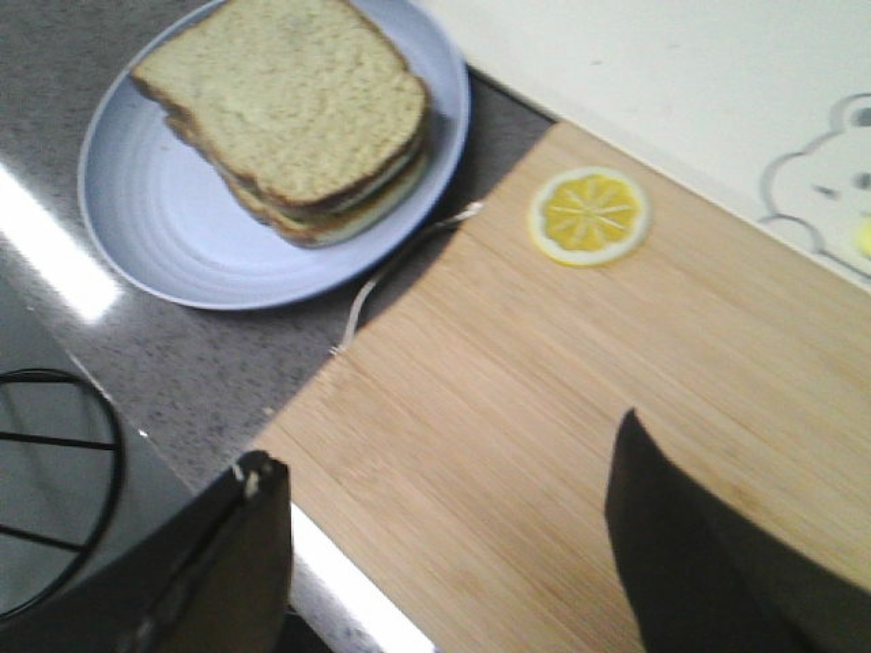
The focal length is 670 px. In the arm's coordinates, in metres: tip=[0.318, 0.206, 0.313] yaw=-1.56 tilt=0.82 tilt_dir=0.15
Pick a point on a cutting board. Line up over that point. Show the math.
Cutting board: at (445, 448)
Going straight down, the gripper lands at: (514, 577)
Error right in the picture ≈ -0.026 m
Error up in the picture ≈ 0.054 m
Picture right, in the arm's axes = (cos(yaw), sin(yaw)) = (cos(-1.56), sin(-1.56)) = (0.011, -1.000)
Picture up, in the arm's axes = (-sin(yaw), cos(yaw)) = (1.000, 0.011)
Move = error right · picture right + error up · picture up = -0.026 · (0.011, -1.000) + 0.054 · (1.000, 0.011) = (0.054, 0.027) m
Target = tip + move = (0.318, 0.206) + (0.054, 0.027) = (0.372, 0.233) m
Distance to move = √(0.054² + 0.027²) = 0.060 m
Lined up already (within 0.02 m)? 0.060 ≥ 0.02, so no
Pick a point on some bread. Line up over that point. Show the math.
Bread: at (291, 94)
Going straight down, the gripper lands at: (514, 577)
Error right in the picture ≈ -0.096 m
Error up in the picture ≈ 0.230 m
Picture right, in the arm's axes = (cos(yaw), sin(yaw)) = (cos(-1.56), sin(-1.56)) = (0.011, -1.000)
Picture up, in the arm's axes = (-sin(yaw), cos(yaw)) = (1.000, 0.011)
Move = error right · picture right + error up · picture up = -0.096 · (0.011, -1.000) + 0.230 · (1.000, 0.011) = (0.229, 0.099) m
Target = tip + move = (0.318, 0.206) + (0.229, 0.099) = (0.547, 0.305) m
Distance to move = √(0.229² + 0.099²) = 0.249 m
Lined up already (within 0.02 m)? 0.249 ≥ 0.02, so no
